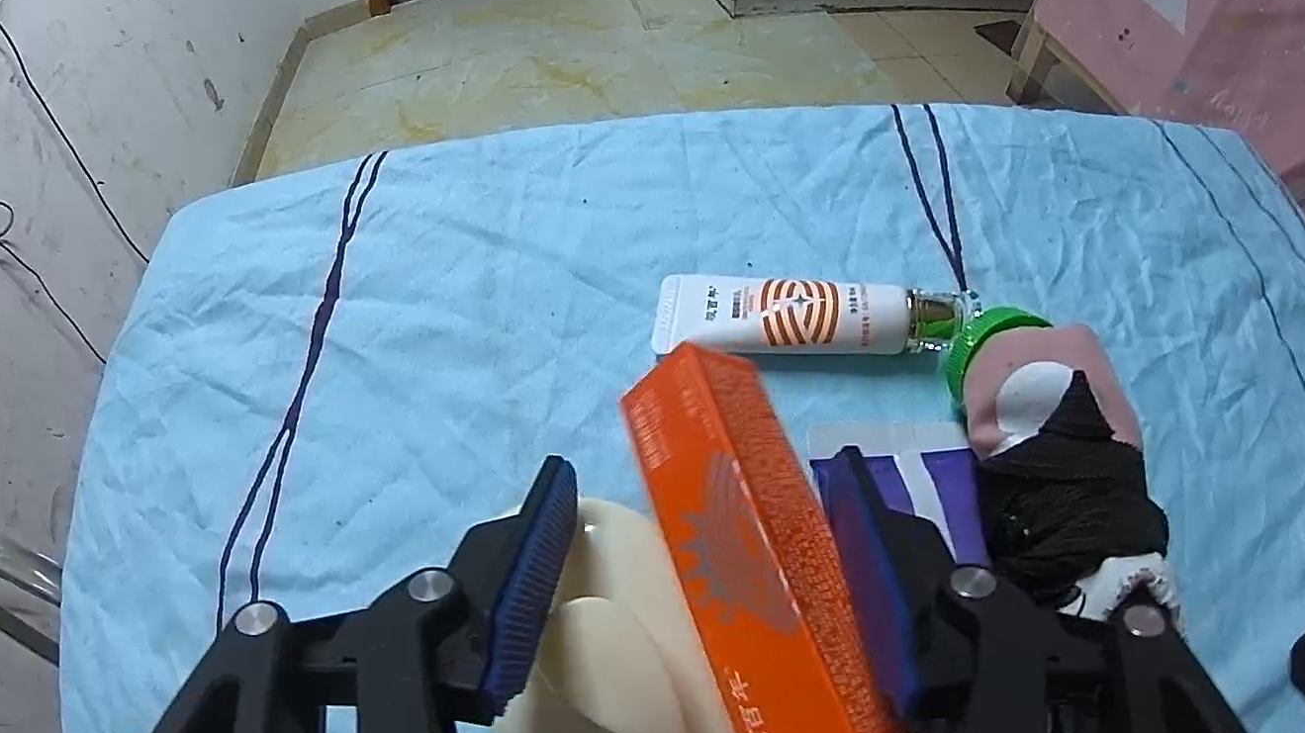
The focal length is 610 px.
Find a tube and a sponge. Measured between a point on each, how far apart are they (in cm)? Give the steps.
Tube: pixel (785, 317), depth ≈ 15.9 cm
Sponge: pixel (615, 645), depth ≈ 9.4 cm
Difference in the image plane ≈ 6.8 cm
Depth difference = 15.9 − 9.4 = 6.5 cm
Straight-line distance = √(difference in the image plane² + depth difference²) = √(6.8² + 6.5²) = 9.4 cm
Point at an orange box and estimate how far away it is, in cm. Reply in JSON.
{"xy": [760, 565], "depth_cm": 9.9}
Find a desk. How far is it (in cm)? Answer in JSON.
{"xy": [457, 277], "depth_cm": 17.6}
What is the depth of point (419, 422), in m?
0.149
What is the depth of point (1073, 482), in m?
0.106
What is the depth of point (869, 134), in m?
0.217
